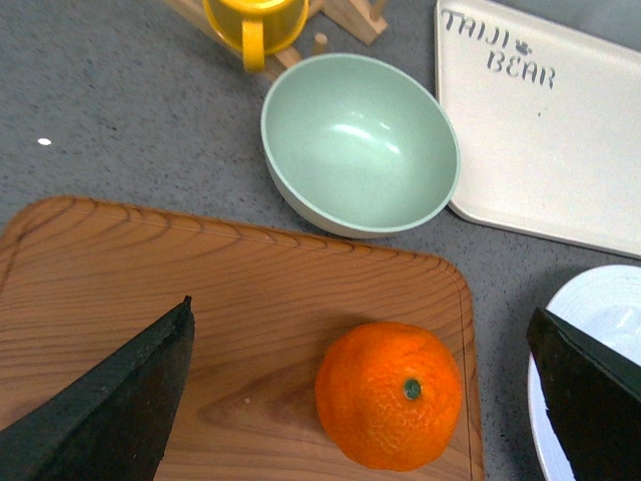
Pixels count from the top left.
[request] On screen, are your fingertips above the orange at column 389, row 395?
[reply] yes
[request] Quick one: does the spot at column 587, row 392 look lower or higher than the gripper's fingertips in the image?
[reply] lower
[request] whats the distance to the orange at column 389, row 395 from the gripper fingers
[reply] 9.4 centimetres
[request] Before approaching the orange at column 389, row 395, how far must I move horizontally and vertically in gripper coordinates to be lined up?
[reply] right 2.1 centimetres, down 8.1 centimetres
